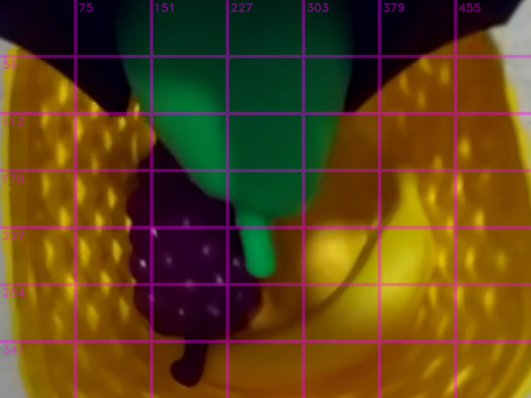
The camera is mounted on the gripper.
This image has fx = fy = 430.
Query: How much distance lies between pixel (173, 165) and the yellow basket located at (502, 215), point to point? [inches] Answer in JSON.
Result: {"value_in": 5}
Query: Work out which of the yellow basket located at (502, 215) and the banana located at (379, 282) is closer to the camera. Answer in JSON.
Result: {"value": "yellow basket"}
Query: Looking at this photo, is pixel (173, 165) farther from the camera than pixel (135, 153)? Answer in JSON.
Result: {"value": false}
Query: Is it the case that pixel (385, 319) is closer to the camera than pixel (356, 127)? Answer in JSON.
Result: {"value": true}
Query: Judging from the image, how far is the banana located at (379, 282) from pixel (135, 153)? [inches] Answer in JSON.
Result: {"value_in": 5}
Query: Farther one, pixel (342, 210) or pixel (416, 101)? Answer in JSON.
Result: {"value": "pixel (342, 210)"}
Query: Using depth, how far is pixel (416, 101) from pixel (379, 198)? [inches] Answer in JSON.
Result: {"value_in": 2}
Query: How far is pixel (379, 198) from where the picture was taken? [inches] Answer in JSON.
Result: {"value_in": 8}
